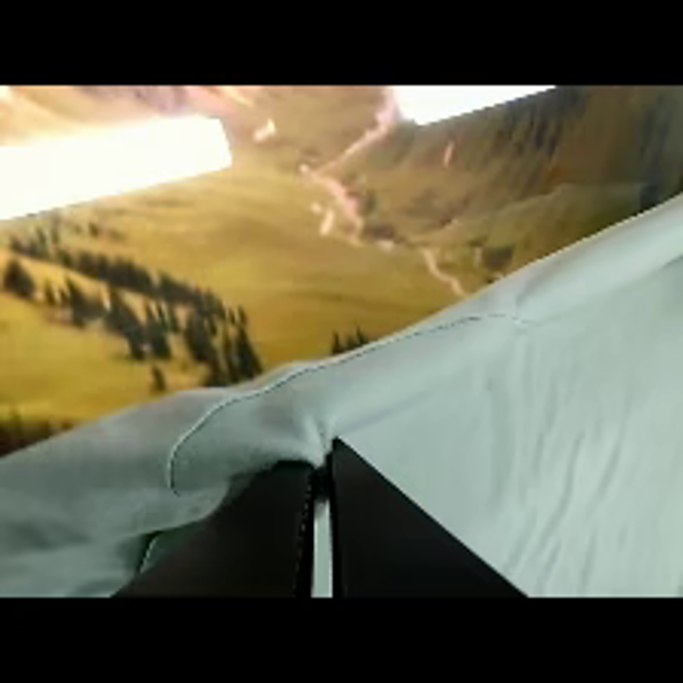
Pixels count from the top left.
Pixel (138, 285) sits 34.3 centimetres from the camera.
Measured in 3D, the distance from pixel (291, 214) to pixel (394, 248) is 7.7 centimetres.
The vector from pixel (379, 184) to pixel (474, 163) has a length of 8.3 centimetres.
As the crow flies, pixel (138, 285) to pixel (339, 346) is 12.5 centimetres.
From the look of it, pixel (239, 358) is 38.0 centimetres from the camera.
